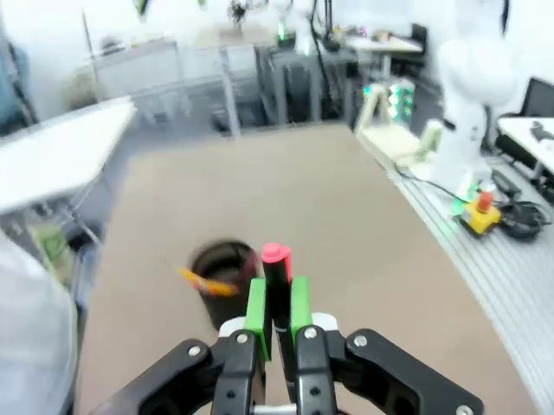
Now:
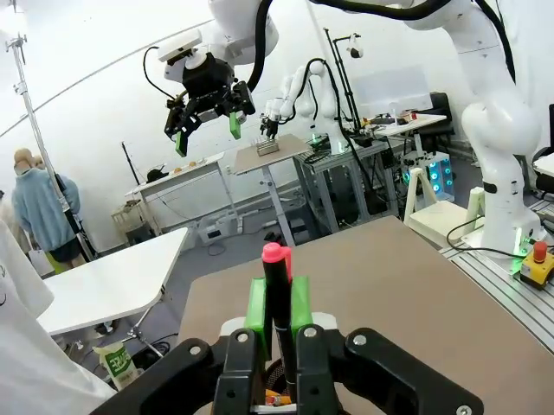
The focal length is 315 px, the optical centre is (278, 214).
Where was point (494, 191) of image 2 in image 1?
[453, 131]
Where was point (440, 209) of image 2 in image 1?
[392, 133]
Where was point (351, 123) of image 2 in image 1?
[323, 27]
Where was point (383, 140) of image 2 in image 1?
[352, 52]
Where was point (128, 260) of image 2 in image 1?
[70, 134]
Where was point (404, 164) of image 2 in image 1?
[367, 81]
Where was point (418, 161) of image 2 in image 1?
[382, 82]
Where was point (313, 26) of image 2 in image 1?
out of view
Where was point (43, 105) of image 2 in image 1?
out of view
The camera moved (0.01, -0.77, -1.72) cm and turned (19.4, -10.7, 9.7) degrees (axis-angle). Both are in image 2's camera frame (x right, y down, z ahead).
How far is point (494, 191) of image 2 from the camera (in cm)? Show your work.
Same point in image 1: (453, 131)
Lens distortion: too large to triangulate
Estimated depth ≈ 64.4 cm
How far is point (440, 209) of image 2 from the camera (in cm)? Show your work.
Same point in image 1: (392, 133)
Lens distortion: too large to triangulate
Estimated depth ≈ 120.1 cm
